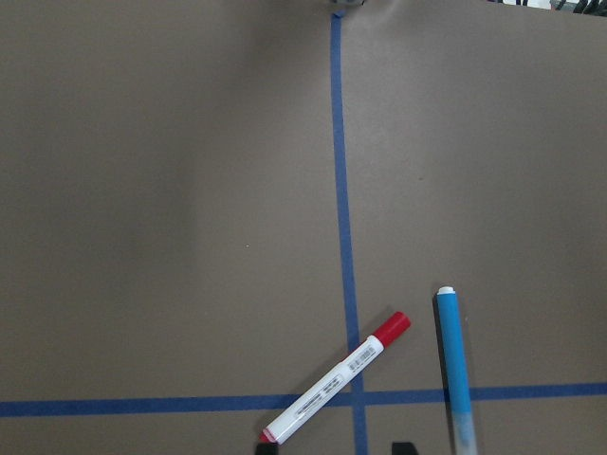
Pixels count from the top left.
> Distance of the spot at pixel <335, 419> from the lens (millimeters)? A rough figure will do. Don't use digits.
three hundred thirty-one millimetres
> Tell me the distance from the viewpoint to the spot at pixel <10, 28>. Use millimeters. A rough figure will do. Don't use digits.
three hundred seventy-four millimetres
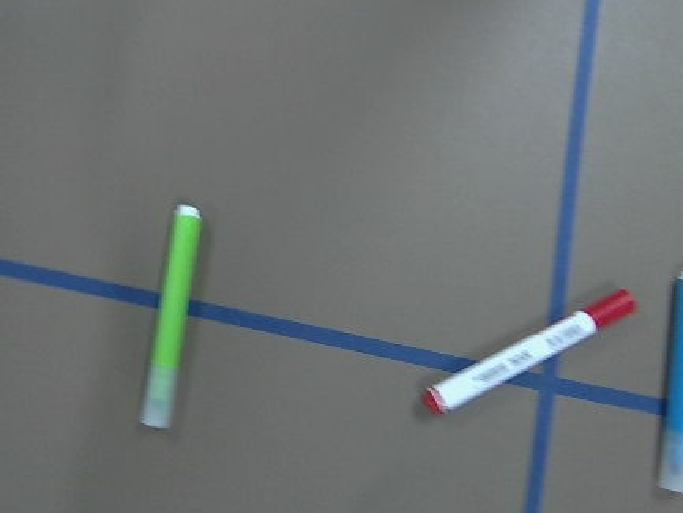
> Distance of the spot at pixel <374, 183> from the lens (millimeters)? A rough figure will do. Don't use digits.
four hundred sixty-nine millimetres
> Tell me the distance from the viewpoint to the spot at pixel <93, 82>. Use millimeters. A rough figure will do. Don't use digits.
four hundred fifty-six millimetres
